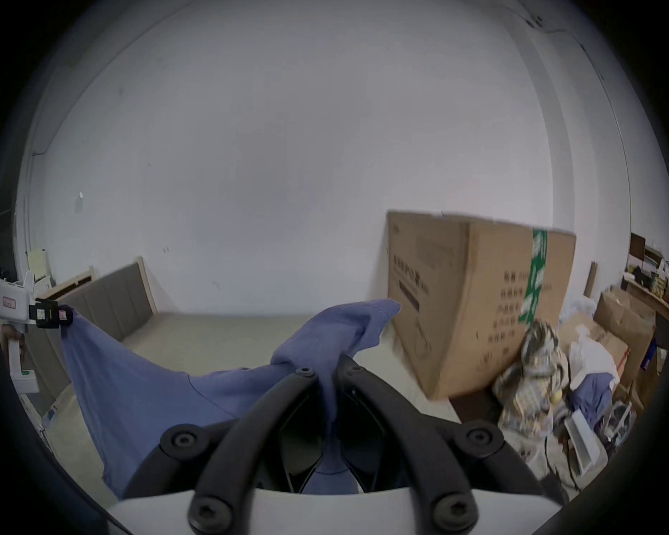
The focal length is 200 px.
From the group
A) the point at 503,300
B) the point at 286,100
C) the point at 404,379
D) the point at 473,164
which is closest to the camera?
the point at 503,300

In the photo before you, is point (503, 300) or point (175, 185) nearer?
point (503, 300)

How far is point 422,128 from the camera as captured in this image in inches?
30.52

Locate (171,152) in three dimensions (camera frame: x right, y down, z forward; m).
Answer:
(-0.943, -0.672, 0.790)

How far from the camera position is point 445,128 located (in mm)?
764

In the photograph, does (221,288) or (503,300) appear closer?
(503,300)

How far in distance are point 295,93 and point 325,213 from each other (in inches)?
25.16

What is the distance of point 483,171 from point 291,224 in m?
1.062

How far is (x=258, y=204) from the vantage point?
2.943 ft

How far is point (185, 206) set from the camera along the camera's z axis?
2.916 feet

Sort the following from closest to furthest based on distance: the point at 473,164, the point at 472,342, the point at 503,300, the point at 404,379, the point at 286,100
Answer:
1. the point at 503,300
2. the point at 472,342
3. the point at 404,379
4. the point at 286,100
5. the point at 473,164

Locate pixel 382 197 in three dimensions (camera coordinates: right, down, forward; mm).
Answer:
(225, -325, 890)

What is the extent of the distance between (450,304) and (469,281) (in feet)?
0.267

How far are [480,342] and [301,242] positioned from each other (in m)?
0.822

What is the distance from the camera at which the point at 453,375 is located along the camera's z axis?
1.444 ft

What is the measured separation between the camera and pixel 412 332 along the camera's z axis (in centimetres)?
67.0

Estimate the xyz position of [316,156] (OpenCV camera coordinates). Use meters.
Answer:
(-0.084, -0.506, 0.835)

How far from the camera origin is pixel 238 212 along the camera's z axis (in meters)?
0.907

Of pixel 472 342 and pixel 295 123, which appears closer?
pixel 472 342

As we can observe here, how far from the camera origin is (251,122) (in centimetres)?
77.3

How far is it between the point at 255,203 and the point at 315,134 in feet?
1.422

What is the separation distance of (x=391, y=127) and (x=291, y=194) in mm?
578

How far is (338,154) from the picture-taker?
0.832 metres
